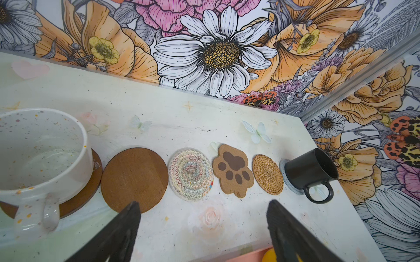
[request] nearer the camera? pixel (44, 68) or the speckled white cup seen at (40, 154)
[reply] speckled white cup seen at (40, 154)
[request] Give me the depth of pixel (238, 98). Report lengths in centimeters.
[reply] 56.7
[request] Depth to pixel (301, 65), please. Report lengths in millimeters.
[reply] 488
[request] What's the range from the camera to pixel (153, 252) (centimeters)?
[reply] 22.7
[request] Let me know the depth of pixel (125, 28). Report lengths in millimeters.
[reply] 320
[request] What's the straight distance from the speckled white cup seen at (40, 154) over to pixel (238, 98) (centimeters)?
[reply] 52.9
